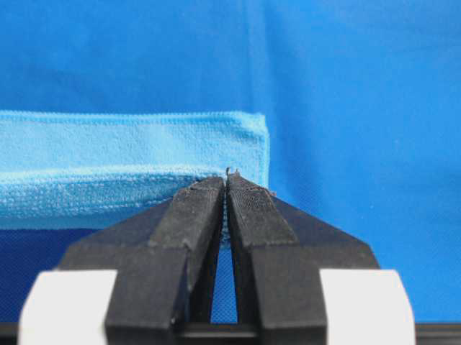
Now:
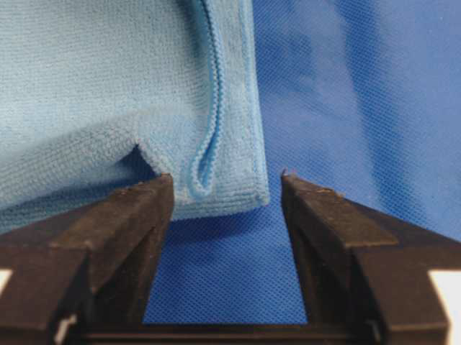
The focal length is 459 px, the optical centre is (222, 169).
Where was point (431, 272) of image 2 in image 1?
on the gripper
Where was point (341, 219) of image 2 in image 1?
on the gripper
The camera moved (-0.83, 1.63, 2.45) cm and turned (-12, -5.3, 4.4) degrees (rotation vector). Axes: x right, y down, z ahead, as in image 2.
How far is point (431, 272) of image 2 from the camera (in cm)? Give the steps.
Match in image 1: it moves with the camera, so can't triangulate
Depth ≈ 7.5 cm
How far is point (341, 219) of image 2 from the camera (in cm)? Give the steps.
Match in image 1: it moves with the camera, so can't triangulate
Depth ≈ 10.1 cm
